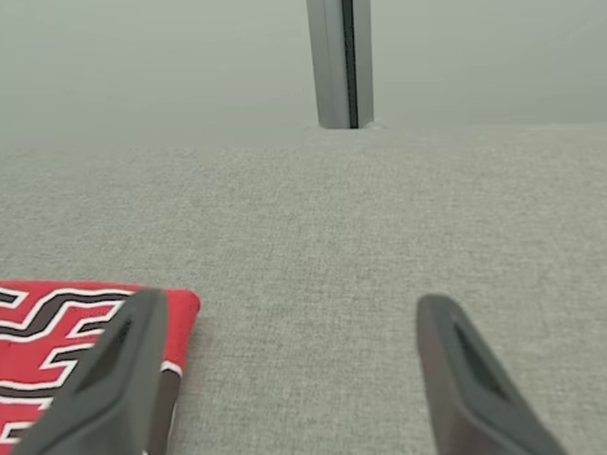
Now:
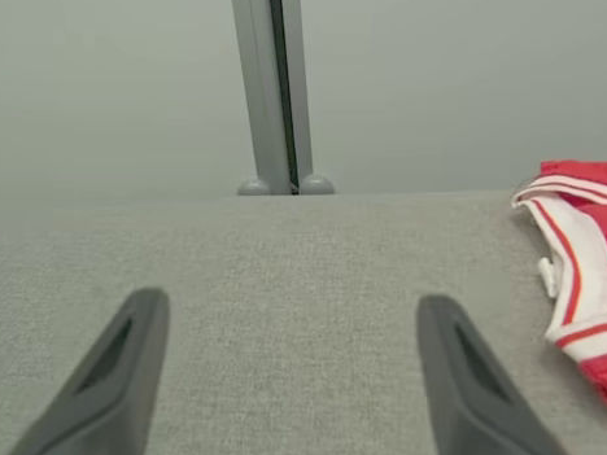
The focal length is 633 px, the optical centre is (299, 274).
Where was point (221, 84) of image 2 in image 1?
[287, 31]
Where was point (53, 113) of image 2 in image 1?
[123, 61]
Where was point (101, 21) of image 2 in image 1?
out of view
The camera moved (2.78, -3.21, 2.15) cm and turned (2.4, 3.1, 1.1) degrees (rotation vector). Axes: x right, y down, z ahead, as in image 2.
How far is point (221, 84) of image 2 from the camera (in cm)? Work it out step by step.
Match in image 1: (287, 31)
Lens distortion: small
Without the rotation = (287, 31) rotated by (-2.4, -3.1, -1.1) degrees = (249, 61)
Parallax in x = 249 − 221 = 28 px
Pixels from centre = 249 − 299 = -50 px
Depth = (focal length × move right − pixels from centre × move ahead) ÷ parallax = (633 × 2.78 − (-50) × 2.15) ÷ 28 = (1759.74 − (-107.5)) ÷ 28 = 1867.24 ÷ 28 = 66.7 cm
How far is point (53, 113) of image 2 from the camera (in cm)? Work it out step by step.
Match in image 1: (123, 61)
Lens distortion: small
Without the rotation = (123, 61) rotated by (-2.4, -3.1, -1.1) degrees = (84, 91)
Parallax in x = 84 − 53 = 31 px
Pixels from centre = 84 − 299 = -215 px
Depth = (focal length × move right − pixels from centre × move ahead) ÷ parallax = (633 × 2.78 − (-215) × 2.15) ÷ 31 = (1759.74 − (-462.25)) ÷ 31 = 2221.99 ÷ 31 = 71.7 cm
